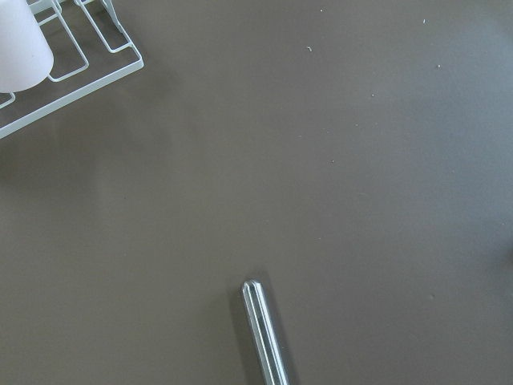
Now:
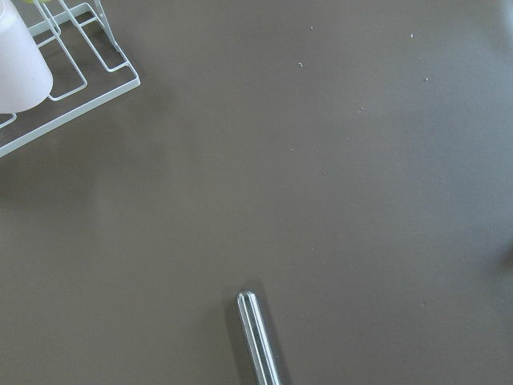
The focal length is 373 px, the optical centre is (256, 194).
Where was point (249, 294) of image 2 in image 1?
[255, 284]
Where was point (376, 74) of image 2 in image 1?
[387, 60]
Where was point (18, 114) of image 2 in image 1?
[17, 94]
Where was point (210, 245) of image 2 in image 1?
[215, 233]
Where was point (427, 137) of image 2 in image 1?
[438, 126]
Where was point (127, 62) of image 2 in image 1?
[130, 43]
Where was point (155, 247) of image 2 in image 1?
[158, 234]
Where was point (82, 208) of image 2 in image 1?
[83, 193]
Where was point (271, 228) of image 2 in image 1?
[277, 216]
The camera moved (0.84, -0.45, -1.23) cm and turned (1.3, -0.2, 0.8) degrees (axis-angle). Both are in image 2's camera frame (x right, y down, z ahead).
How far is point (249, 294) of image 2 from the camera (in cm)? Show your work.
Same point in image 1: (255, 284)
Lens distortion: small
Without the rotation = (255, 284) rotated by (-1.3, 0.2, -0.8) degrees = (258, 293)
Parallax in x = 258 - 249 = 9 px, too small to triangulate
Depth ≈ 39.5 cm
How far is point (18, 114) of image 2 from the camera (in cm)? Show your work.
Same point in image 1: (17, 94)
Lens distortion: small
Without the rotation = (17, 94) rotated by (-1.3, 0.2, -0.8) degrees = (19, 107)
Parallax in y = 107 - 114 = -7 px, too small to triangulate
Depth ≈ 43.2 cm
